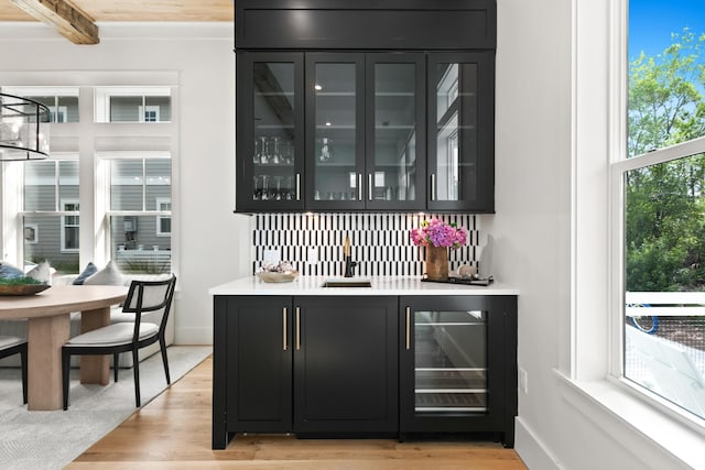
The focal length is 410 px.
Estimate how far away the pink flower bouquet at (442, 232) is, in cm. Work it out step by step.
Opposite edges: (410, 231), (467, 235)
Real size ≈ 35.5 cm
Size in the image = √((467 − 410)² + (235 − 231)²) = 57 px
Distance from the camera = focal length × real size / size in the image = 410 × 35.5 / 57 = 255.4 cm
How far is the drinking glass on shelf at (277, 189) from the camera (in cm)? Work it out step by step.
Opposite edges: (277, 176), (277, 200)
Real size ≈ 15.5 cm
Size in the image = 200 − 176 = 24 px
Distance from the camera = focal length × real size / size in the image = 410 × 15.5 / 24 = 264.8 cm
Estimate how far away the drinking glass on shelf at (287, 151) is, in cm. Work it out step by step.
Opposite edges: (287, 141), (287, 165)
Real size ≈ 15.1 cm
Size in the image = 165 − 141 = 24 px
Distance from the camera = focal length × real size / size in the image = 410 × 15.1 / 24 = 258.0 cm
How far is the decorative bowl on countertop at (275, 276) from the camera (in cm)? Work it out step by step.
Opposite edges: (257, 276), (297, 275)
Real size ≈ 23.9 cm
Size in the image = √((297 − 257)² + (276 − 275)²) = 40 px
Distance from the camera = focal length × real size / size in the image = 410 × 23.9 / 40 = 245.0 cm
